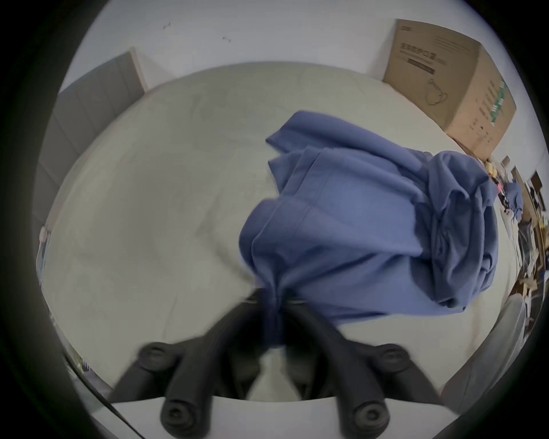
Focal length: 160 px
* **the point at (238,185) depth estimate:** 6 in
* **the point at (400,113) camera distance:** 12 in
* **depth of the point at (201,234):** 6 in
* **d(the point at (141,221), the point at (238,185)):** 5 in
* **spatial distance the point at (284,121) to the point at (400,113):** 15 in
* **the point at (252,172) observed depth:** 7 in
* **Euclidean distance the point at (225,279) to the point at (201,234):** 2 in
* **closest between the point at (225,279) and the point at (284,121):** The point at (225,279)
